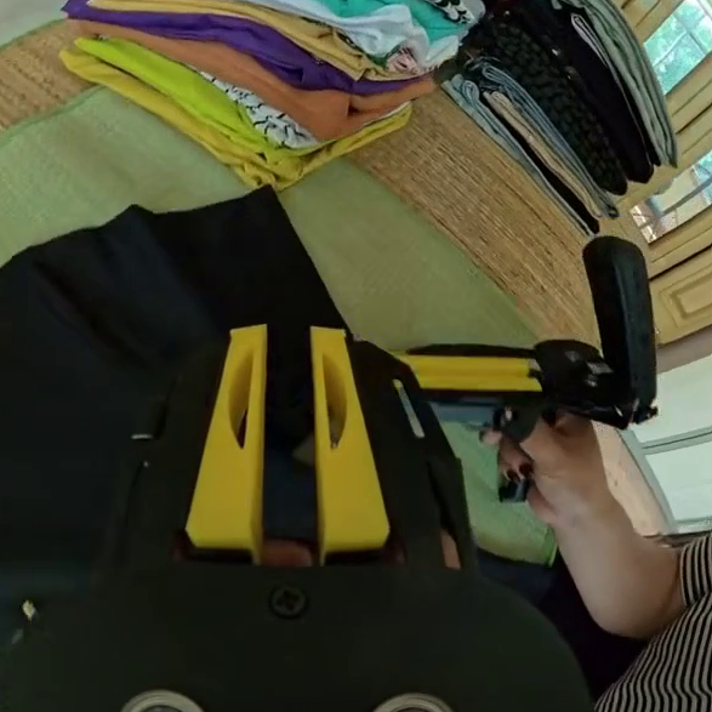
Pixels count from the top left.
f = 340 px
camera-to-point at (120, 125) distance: 24.7 centimeters
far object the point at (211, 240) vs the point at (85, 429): the point at (211, 240)
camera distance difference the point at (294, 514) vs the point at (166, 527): 16.0 centimeters
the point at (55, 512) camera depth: 14.8 centimeters
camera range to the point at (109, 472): 17.2 centimeters
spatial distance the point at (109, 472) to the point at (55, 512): 5.0 centimeters
